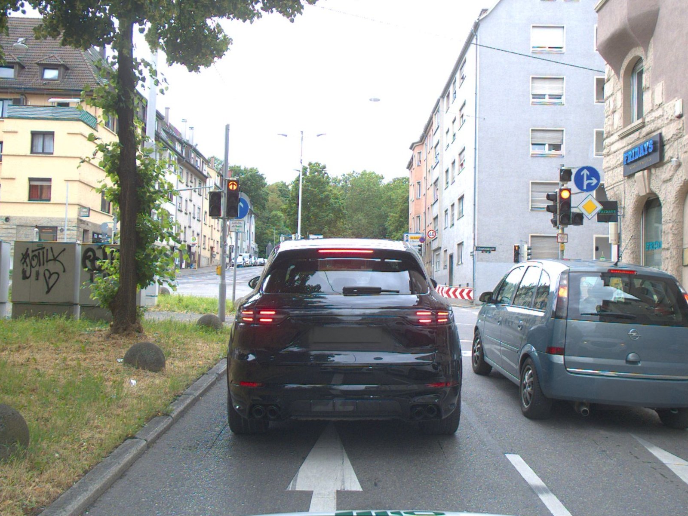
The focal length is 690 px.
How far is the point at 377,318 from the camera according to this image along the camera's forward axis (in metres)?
5.15

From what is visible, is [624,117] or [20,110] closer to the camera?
[624,117]

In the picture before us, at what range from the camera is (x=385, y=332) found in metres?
5.16

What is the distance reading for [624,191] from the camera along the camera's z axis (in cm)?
1714

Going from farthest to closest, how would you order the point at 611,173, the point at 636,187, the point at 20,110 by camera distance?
the point at 20,110 → the point at 611,173 → the point at 636,187

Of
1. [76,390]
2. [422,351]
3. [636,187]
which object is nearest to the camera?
[422,351]

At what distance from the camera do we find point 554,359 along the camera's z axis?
661cm

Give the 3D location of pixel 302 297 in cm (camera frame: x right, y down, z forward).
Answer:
(-31, 28, 517)

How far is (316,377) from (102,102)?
6.40 m

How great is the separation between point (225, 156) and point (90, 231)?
3719cm

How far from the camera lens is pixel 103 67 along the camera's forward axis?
10.1 meters

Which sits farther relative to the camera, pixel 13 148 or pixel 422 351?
pixel 13 148

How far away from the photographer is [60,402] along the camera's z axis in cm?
568

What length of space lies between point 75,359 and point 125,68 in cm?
421

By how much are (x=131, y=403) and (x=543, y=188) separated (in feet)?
109

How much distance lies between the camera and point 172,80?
10.3 metres

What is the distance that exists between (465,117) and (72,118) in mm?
26323

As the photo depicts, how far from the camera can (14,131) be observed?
154 feet

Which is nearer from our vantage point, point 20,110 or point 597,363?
point 597,363

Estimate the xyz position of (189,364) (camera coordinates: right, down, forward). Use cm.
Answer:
(-183, 120, 824)

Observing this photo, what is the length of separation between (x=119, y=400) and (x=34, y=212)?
147 feet

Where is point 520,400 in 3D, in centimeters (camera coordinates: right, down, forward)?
(189, 145, 740)

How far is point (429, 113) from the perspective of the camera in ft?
177
